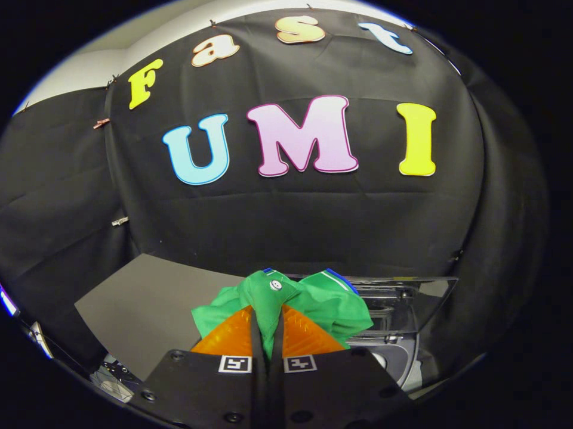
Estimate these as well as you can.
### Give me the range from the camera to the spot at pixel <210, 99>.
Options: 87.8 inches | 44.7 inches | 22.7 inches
22.7 inches

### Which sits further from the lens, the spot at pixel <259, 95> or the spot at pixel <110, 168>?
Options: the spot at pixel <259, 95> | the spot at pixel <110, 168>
the spot at pixel <110, 168>

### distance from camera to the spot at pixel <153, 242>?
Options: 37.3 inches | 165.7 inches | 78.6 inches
37.3 inches

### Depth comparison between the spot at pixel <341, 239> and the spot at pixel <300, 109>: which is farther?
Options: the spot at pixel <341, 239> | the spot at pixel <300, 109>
the spot at pixel <341, 239>

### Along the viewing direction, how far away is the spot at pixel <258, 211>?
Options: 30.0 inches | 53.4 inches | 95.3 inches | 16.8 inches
30.0 inches

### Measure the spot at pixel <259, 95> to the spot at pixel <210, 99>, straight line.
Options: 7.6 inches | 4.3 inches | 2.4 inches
7.6 inches

